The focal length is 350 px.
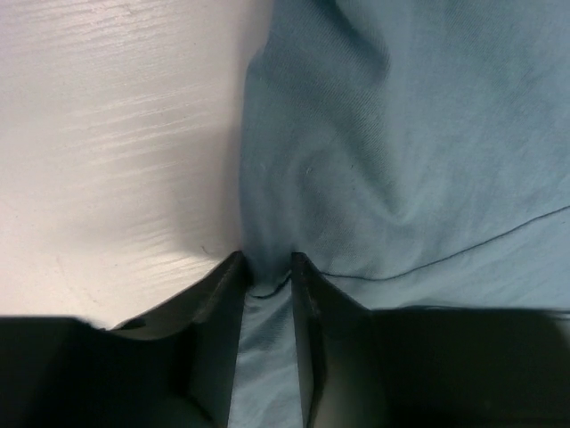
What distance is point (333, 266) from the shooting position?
16.0cm

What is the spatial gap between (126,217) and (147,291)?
37 millimetres

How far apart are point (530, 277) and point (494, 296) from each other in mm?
21

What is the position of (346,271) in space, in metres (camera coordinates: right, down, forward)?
(0.031, 0.024, 0.163)

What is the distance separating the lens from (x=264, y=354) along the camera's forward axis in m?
0.18

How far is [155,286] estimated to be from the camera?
15.1 cm

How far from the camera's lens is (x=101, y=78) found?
109 mm

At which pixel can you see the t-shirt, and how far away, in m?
(401, 160), 0.139 m

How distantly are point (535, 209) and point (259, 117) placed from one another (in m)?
0.14

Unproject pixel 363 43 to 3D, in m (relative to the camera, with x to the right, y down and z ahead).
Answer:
(0.027, -0.058, 0.114)

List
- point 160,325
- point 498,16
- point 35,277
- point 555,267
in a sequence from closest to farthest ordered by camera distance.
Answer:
point 160,325, point 498,16, point 35,277, point 555,267

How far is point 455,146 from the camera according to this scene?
0.467ft

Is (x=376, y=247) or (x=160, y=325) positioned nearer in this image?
(x=160, y=325)

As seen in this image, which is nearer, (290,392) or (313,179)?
(313,179)

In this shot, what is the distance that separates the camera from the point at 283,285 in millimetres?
158

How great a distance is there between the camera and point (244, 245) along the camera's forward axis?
5.79 inches

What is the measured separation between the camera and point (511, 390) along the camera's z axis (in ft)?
0.10

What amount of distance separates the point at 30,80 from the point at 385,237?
144 millimetres
